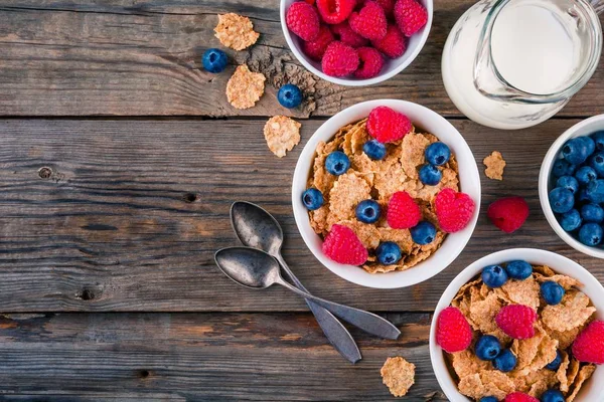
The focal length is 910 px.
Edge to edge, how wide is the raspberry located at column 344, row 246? The true width of the raspberry located at column 344, row 246 is 2.2 centimeters.
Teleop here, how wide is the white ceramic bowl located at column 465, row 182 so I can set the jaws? The span of the white ceramic bowl located at column 465, row 182 from edge to edge is 12.4 centimeters.
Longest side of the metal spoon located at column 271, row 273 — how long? The maximum extent of the metal spoon located at column 271, row 273 is roughly 14.0 centimeters.
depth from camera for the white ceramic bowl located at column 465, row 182 Seen from the camera, the white ceramic bowl located at column 465, row 182 lies at a depth of 59.7 centimeters.
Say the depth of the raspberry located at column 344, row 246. The raspberry located at column 344, row 246 lies at roughly 57.6 centimeters from the camera.
